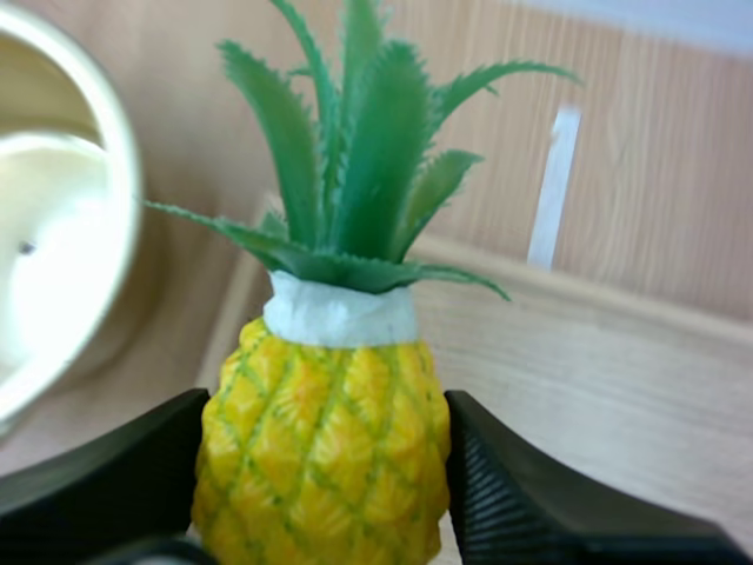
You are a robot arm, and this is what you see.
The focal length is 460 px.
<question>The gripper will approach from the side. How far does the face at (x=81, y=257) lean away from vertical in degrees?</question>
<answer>roughly 89 deg</answer>
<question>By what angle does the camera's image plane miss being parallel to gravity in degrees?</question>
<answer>roughly 78 deg</answer>
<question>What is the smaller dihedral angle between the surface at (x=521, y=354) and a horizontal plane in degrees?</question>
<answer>roughly 1 deg</answer>
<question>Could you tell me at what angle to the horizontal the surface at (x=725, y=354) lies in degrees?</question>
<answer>roughly 30 deg</answer>
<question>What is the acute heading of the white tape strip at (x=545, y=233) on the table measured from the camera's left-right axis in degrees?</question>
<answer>roughly 75 deg</answer>
